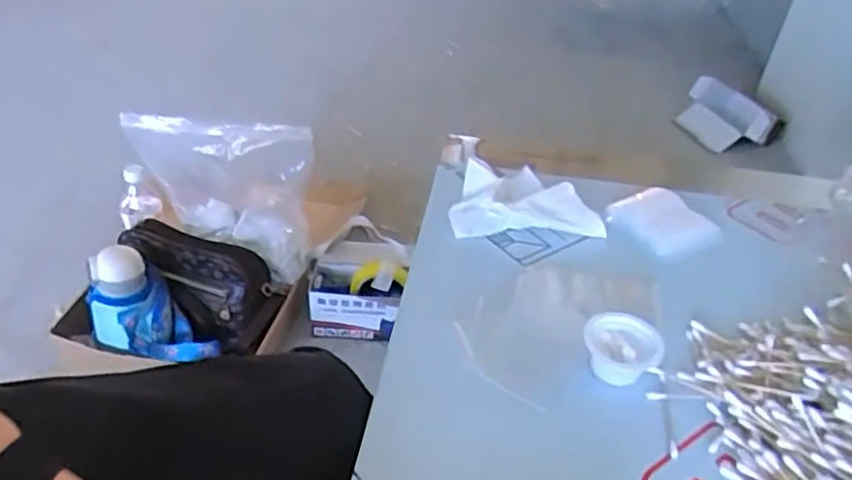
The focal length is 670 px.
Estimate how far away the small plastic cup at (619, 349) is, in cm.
47.5
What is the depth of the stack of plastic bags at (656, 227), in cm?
62.5
